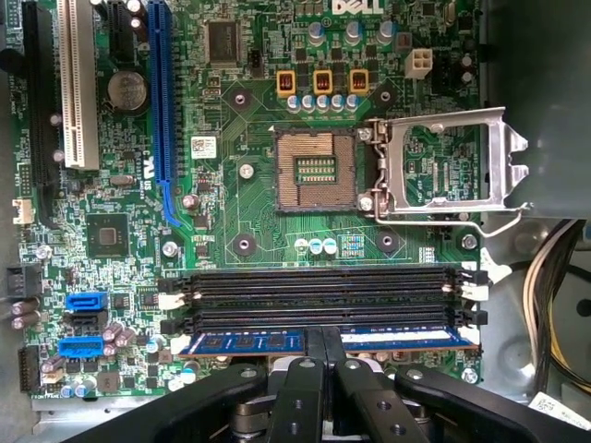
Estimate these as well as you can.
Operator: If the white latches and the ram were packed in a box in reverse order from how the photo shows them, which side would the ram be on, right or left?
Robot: Right
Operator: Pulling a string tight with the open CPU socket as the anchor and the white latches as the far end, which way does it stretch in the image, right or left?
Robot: Right
